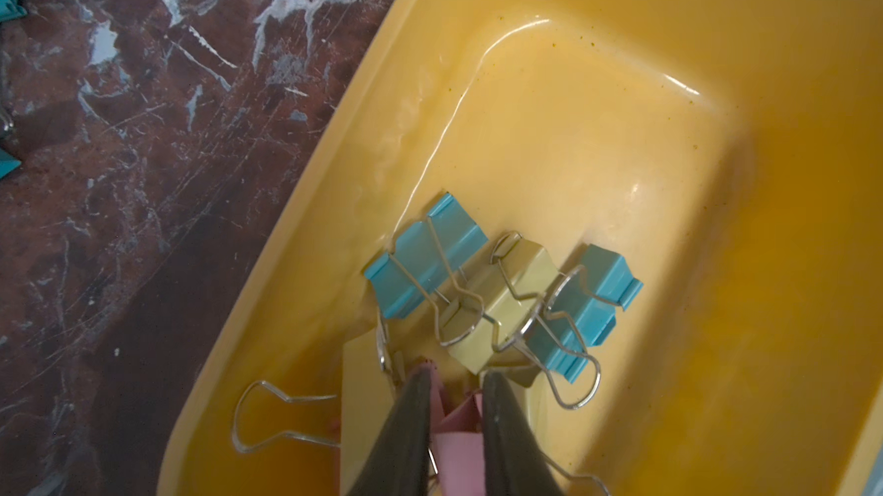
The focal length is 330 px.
Prompt: Say how far the tool tip is from the storage box at [624, 75].
A. 14.6 centimetres
B. 50.0 centimetres
C. 92.4 centimetres
D. 27.0 centimetres
Response: A

